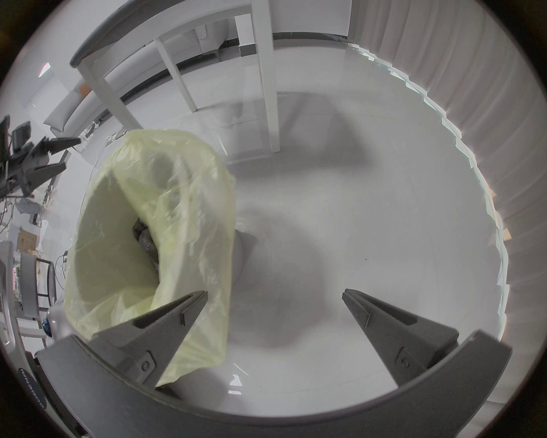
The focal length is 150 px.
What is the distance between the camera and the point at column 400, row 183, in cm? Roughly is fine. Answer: 34 centimeters
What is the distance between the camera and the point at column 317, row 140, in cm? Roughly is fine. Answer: 41 centimeters
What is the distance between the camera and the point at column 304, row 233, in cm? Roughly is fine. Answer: 32 centimeters
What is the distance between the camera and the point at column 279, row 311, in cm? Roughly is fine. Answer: 28 centimeters
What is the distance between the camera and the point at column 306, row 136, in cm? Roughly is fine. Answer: 42 centimeters
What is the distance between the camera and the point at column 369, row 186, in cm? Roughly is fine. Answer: 35 centimeters
